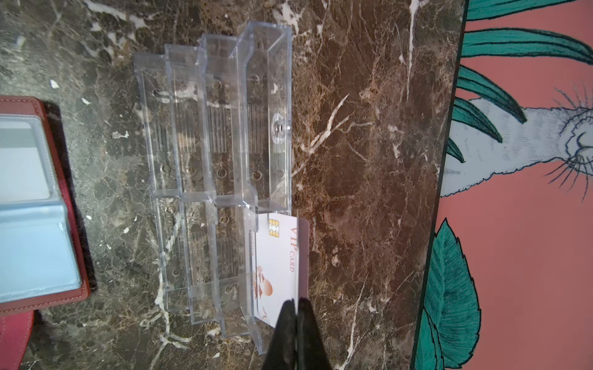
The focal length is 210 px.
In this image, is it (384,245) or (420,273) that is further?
(420,273)

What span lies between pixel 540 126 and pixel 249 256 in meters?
0.352

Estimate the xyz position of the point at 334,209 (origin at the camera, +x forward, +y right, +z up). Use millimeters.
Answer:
(262, 52, -23)

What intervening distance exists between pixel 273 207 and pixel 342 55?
189 millimetres

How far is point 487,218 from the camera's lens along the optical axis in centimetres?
29.2

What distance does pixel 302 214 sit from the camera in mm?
249

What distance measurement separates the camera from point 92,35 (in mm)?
162

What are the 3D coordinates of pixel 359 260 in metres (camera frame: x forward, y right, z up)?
(0.290, 0.092, -0.091)

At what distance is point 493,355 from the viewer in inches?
11.56

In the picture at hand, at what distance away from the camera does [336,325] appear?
0.973ft

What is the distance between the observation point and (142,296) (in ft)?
0.678

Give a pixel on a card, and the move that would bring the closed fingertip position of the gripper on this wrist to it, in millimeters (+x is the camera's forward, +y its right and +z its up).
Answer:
[276, 256], offset (50, -13, 8)

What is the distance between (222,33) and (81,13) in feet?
0.334

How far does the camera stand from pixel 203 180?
20.5 cm

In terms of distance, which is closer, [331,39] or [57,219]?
[57,219]

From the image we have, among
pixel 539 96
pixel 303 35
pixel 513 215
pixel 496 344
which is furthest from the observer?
pixel 496 344

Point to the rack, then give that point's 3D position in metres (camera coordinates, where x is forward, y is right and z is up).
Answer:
(209, 127), at (0.200, -0.081, 0.056)

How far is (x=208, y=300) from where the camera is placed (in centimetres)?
22.9

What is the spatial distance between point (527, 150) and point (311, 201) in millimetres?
269
